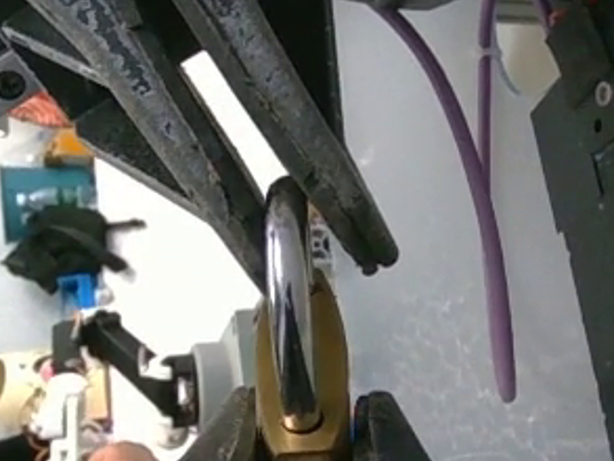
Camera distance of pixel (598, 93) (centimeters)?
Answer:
37.1
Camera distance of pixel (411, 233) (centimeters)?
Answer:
62.2
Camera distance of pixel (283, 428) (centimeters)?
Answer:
11.6
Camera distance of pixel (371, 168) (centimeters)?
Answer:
69.9
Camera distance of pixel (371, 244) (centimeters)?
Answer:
11.4
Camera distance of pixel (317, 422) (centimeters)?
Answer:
11.4
